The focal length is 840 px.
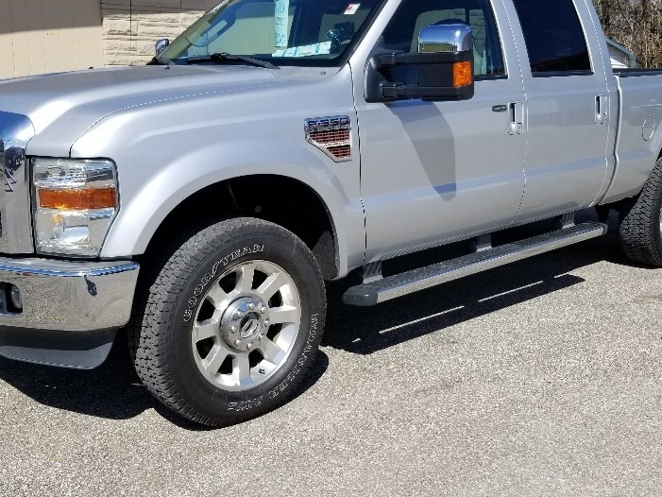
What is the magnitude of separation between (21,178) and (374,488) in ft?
5.80

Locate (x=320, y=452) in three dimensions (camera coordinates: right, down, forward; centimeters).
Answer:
(-4, 83, 346)

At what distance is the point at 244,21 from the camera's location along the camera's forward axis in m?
4.69

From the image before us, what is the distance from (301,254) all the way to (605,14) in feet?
52.4

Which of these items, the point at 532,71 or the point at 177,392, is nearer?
the point at 177,392

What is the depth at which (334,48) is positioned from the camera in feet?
13.3

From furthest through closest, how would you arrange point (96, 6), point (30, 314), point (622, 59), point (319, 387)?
point (96, 6), point (622, 59), point (319, 387), point (30, 314)

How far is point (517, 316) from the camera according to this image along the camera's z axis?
5.13 meters

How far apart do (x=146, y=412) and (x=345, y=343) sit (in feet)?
4.20

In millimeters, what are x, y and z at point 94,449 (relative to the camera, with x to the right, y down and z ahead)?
(-967, 820, 3501)

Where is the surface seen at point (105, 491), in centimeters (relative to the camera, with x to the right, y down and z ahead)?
(-84, 90, 318)

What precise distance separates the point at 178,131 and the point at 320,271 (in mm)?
1005

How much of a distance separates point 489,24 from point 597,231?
158 cm

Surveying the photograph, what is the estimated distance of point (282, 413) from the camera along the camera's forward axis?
384cm

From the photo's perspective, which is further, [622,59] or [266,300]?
[622,59]

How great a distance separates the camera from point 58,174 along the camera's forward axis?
10.3 feet

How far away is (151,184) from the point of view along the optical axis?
128 inches

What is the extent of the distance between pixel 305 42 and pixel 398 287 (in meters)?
1.33

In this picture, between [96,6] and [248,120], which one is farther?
[96,6]

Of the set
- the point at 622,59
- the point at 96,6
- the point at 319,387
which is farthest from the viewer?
the point at 96,6

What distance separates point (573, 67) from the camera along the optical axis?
5.17 meters

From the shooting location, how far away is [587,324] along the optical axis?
4.97 metres

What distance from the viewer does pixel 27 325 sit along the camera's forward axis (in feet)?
10.7
